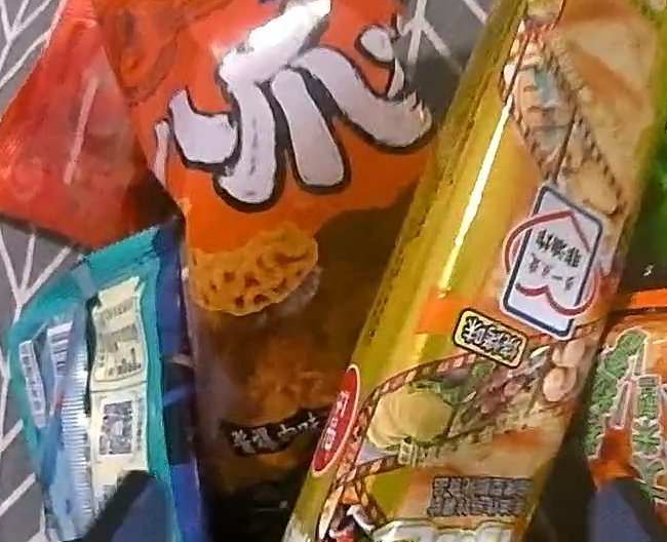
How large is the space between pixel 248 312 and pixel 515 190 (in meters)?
0.057

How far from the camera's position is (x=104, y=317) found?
0.159m

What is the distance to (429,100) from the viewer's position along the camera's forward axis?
0.608ft

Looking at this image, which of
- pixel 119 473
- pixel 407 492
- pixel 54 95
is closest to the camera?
pixel 407 492

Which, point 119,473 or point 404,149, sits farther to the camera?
point 119,473

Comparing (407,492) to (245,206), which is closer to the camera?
(407,492)

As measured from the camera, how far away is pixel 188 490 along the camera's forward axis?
0.439 feet

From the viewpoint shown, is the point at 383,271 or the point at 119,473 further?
the point at 119,473

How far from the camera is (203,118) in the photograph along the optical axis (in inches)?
4.75

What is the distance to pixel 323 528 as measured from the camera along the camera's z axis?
98 mm

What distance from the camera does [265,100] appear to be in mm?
115

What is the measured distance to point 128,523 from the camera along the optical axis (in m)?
0.091

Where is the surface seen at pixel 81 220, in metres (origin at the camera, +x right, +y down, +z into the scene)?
(-0.079, -0.017, 0.189)

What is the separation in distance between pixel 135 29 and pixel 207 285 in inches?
2.67

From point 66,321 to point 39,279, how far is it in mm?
49

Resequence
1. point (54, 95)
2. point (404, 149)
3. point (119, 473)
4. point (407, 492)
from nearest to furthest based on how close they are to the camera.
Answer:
point (407, 492) < point (404, 149) < point (119, 473) < point (54, 95)

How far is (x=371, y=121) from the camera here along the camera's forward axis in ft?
0.377

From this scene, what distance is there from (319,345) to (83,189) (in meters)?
0.105

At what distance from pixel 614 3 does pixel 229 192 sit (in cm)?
8.3

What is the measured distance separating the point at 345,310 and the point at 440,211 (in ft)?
0.105

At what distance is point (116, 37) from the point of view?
14.6 cm

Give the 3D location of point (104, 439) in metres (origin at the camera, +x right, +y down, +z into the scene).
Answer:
(-0.059, 0.042, 0.151)

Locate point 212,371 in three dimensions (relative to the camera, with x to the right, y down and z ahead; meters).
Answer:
(-0.026, 0.021, 0.131)
